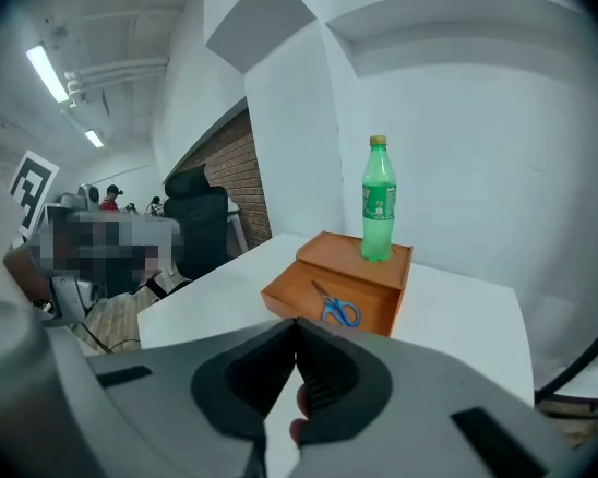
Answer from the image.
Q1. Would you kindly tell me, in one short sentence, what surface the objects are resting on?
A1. They are on a white table beside a white wall.

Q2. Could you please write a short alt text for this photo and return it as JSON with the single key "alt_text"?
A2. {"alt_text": "A green bottle and blue-handled scissors with an open orange-brown box on a white table, seen past a dark gripper."}

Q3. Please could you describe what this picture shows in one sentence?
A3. A wide-angle view past a dark gripper shows an open orange-brown box with blue-handled scissors inside and a green bottle standing on it, on a white table in a room with a black office chair.

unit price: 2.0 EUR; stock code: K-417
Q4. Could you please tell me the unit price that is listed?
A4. 2.0 EUR

Q5. Next: depth of the point at [285, 216] minus depth of the point at [315, 218].
A5. about 11.2 centimeters

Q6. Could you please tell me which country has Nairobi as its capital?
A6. Kenya

